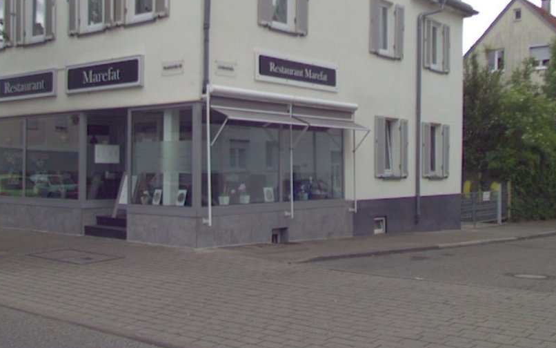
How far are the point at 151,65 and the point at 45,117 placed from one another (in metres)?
3.59

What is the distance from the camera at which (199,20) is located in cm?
1237

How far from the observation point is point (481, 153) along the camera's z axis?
86.6ft

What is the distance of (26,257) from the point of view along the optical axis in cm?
1147

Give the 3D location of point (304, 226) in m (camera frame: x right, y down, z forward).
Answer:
(0.55, 1.09, 14.81)

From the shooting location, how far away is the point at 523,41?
38363mm

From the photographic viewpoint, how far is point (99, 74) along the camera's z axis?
547 inches

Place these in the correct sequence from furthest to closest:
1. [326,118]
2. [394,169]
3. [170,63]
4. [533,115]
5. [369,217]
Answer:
[533,115]
[394,169]
[369,217]
[326,118]
[170,63]

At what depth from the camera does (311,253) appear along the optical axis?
12.8 m

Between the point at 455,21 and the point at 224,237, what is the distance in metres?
11.9

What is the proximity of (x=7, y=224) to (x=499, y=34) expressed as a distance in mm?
31018

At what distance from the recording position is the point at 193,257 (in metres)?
11.4

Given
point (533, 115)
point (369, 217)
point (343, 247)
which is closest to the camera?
point (343, 247)

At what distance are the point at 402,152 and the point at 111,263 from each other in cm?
976

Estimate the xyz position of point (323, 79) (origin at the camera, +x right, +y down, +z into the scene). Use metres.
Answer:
(1.00, -2.06, 15.41)

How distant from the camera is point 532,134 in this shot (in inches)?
954

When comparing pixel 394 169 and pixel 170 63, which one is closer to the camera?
pixel 170 63

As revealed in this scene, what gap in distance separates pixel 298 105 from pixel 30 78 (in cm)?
632

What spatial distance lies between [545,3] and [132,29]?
34864mm

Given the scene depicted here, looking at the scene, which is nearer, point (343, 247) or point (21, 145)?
point (343, 247)

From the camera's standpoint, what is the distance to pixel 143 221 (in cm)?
1308

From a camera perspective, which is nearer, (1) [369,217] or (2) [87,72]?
(2) [87,72]

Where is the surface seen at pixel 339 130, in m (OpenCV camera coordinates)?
(1.41, -1.00, 16.14)
